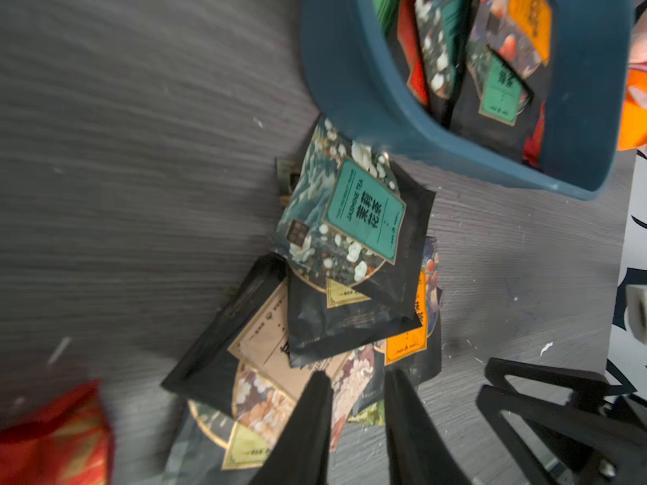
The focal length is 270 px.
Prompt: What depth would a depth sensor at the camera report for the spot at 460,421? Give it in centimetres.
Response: 22.6 cm.

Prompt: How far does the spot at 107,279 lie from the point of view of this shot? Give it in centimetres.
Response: 10.6 cm.

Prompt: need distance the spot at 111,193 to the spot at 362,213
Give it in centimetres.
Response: 9.7 cm.

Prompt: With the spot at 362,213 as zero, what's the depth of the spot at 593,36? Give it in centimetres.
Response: 5.6 cm.

